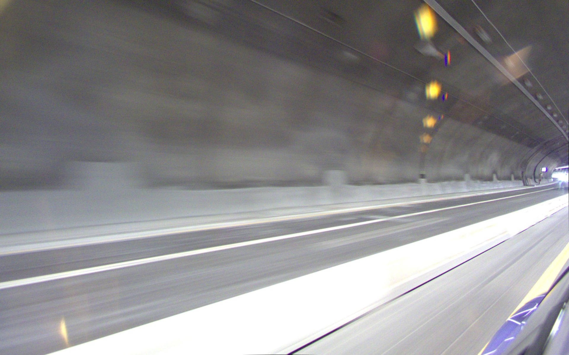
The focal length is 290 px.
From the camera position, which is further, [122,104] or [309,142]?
[309,142]

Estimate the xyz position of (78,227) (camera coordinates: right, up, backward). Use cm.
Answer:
(-512, -130, -746)

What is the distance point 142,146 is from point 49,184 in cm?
240

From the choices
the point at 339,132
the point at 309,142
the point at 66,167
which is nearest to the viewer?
the point at 66,167

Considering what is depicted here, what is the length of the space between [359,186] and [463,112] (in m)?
10.9

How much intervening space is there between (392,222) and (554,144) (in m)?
56.6

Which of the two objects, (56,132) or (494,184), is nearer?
(56,132)

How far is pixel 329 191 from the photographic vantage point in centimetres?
1407

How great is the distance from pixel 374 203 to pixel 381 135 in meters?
4.30

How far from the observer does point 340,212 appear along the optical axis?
11750 mm

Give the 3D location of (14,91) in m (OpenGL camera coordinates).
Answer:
(-6.10, 1.83, -6.74)

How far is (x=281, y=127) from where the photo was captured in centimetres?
1194

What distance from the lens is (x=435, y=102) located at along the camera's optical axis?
17.6m

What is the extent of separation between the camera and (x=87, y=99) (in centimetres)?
762

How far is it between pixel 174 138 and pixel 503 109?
2574 cm

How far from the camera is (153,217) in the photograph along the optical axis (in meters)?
8.66

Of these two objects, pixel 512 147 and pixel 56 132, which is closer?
pixel 56 132

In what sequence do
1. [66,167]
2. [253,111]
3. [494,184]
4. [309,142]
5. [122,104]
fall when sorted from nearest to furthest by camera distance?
[66,167], [122,104], [253,111], [309,142], [494,184]

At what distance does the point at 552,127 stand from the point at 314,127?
38272 millimetres

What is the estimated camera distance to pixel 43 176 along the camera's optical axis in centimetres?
726

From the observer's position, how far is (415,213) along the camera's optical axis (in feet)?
37.7

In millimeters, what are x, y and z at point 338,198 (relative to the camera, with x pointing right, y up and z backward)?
(2802, -1119, -14308)

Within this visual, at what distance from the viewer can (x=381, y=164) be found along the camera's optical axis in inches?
680
